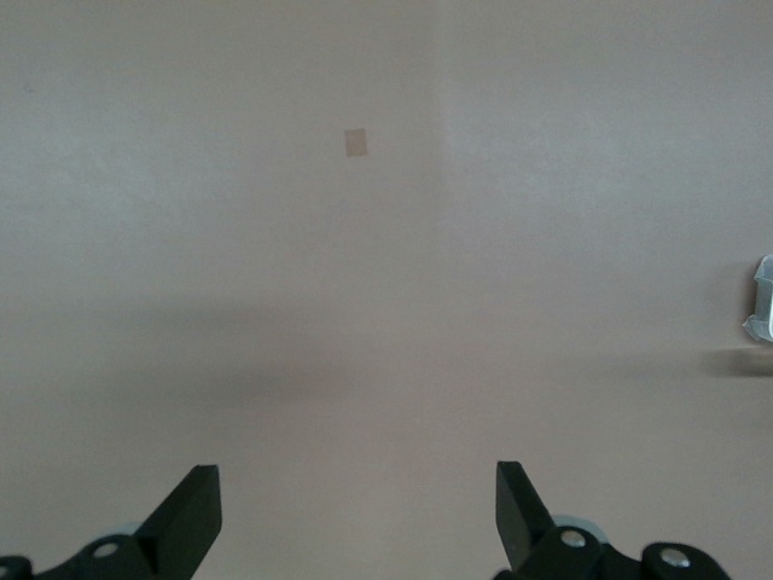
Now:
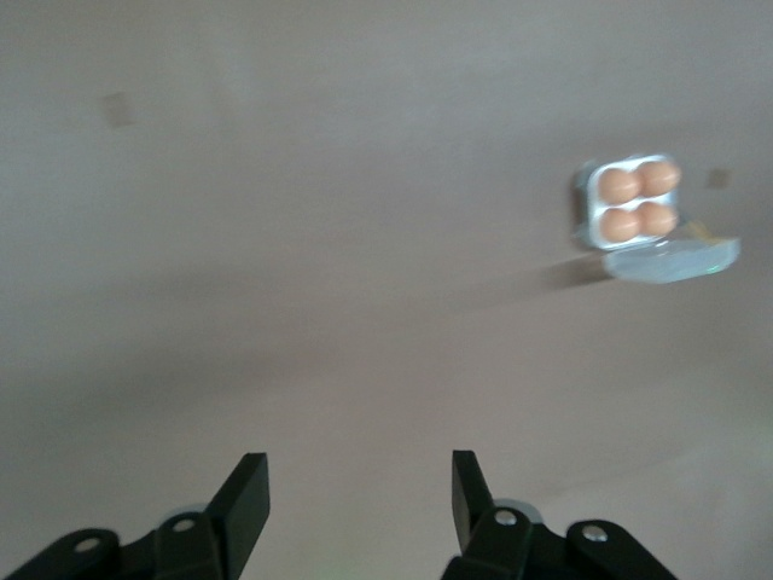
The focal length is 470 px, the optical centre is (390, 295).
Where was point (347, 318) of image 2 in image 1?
[504, 358]
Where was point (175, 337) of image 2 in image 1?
[348, 343]
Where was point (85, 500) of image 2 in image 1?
[231, 473]
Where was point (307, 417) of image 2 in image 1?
[444, 445]
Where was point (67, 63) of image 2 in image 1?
[327, 98]
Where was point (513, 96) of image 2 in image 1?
[706, 180]
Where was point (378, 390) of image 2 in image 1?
[517, 435]
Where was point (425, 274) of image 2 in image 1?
[587, 333]
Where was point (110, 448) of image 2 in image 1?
[265, 431]
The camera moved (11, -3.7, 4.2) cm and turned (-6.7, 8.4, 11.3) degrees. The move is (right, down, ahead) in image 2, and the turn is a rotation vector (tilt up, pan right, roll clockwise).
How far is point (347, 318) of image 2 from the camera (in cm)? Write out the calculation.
In image 1: (504, 358)
Lens distortion: small
Corrected for the turn = (504, 358) rotated by (6.7, -8.4, -11.3) degrees = (437, 286)
Parallax in x = 437 - 347 = 90 px
Pixels from centre = 437 - 390 = 47 px
Depth = (focal length * move right - pixels from centre * move ahead) / parallax = (470 * 11 - 47 * 4.2) / 90 = (5170 - 197.4) / 90 = 4972.6 / 90 = 55.3 cm
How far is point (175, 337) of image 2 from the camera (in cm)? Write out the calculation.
In image 1: (348, 343)
Lens distortion: small
Corrected for the turn = (348, 343) rotated by (6.7, -8.4, -11.3) degrees = (283, 303)
Parallax in x = 283 - 175 = 108 px
Pixels from centre = 283 - 390 = -107 px
Depth = (focal length * move right - pixels from centre * move ahead) / parallax = (470 * 11 - (-107) * 4.2) / 108 = (5170 - (-449.4)) / 108 = 5619.4 / 108 = 52.0 cm
